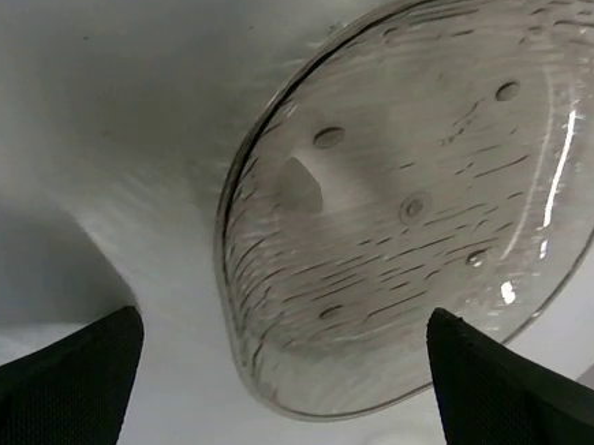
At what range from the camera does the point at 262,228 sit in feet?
0.501

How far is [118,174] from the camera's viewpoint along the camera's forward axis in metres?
0.126

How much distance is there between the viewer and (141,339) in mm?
150

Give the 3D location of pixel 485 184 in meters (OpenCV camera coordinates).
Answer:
(0.065, -0.013, 0.185)

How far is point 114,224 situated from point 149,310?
3.1cm

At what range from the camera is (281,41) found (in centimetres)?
12.7

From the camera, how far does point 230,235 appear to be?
0.149 m

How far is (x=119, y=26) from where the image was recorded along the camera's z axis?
11.1 cm

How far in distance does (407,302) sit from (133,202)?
0.370 ft

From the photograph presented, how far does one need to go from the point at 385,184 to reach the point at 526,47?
5.8 cm

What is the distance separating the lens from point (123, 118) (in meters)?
0.120

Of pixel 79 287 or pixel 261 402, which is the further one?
pixel 261 402

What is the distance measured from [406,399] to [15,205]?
0.604 ft

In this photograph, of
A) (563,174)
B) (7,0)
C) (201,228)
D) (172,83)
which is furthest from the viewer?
(563,174)

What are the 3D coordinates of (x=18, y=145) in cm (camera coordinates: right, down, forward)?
(-5.8, -1.6, 11.3)

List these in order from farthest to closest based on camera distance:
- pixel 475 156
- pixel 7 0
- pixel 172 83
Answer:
pixel 475 156, pixel 172 83, pixel 7 0

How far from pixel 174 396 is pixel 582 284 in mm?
199

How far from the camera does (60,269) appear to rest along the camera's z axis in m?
0.132

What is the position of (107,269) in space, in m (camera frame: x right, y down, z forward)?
(-0.049, 0.012, 0.138)

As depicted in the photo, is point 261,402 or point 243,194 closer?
point 243,194

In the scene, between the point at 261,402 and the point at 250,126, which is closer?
the point at 250,126

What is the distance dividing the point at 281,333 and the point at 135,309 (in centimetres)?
5.4

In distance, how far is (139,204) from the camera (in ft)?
0.434
